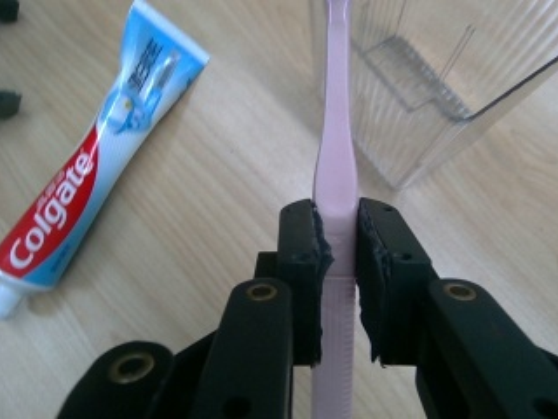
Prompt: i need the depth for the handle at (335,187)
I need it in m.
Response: 0.095 meters from the camera.

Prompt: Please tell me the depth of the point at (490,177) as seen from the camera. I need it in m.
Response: I'd say 0.243 meters.

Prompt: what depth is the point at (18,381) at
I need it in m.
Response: Estimated at 0.235 meters.

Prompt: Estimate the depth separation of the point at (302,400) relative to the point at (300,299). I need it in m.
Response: Around 0.143 meters, I think.

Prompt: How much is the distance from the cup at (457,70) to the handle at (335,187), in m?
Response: About 0.209 meters apart.

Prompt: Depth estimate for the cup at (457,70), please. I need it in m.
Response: Roughly 0.250 meters.

